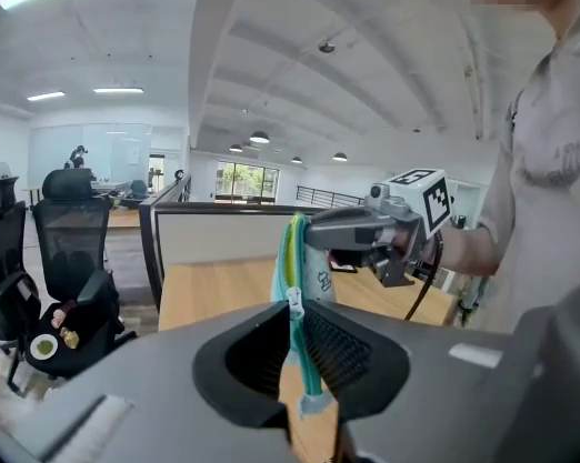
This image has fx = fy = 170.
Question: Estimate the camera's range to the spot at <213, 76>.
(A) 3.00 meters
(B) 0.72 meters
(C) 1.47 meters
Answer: A

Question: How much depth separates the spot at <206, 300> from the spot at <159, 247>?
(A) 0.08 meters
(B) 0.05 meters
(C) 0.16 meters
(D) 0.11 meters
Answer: D

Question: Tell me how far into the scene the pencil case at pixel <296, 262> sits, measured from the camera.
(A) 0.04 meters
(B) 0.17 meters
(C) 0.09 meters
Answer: B

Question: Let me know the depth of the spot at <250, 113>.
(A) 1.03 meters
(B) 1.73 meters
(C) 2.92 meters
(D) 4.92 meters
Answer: D

